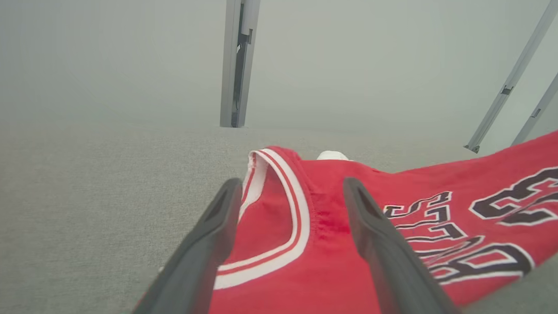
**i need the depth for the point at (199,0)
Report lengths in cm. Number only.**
56.9

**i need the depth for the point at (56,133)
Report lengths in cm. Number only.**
33.7

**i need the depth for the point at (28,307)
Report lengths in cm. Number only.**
15.5

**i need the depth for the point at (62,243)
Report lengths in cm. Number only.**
19.6

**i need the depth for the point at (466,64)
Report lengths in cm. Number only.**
81.8

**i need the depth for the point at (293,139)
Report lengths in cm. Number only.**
44.0

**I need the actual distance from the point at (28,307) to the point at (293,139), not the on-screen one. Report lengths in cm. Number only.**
36.1

